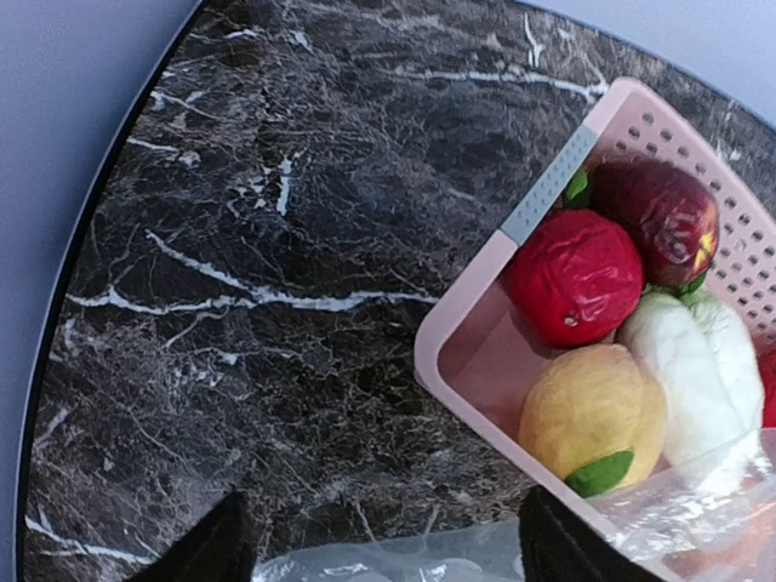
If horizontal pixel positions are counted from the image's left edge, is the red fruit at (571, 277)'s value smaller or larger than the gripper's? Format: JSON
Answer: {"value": "larger"}
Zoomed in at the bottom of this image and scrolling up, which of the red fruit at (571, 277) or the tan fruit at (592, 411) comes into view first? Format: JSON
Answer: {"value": "the tan fruit"}
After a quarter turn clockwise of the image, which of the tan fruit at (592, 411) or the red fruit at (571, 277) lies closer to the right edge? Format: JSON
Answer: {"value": "the red fruit"}
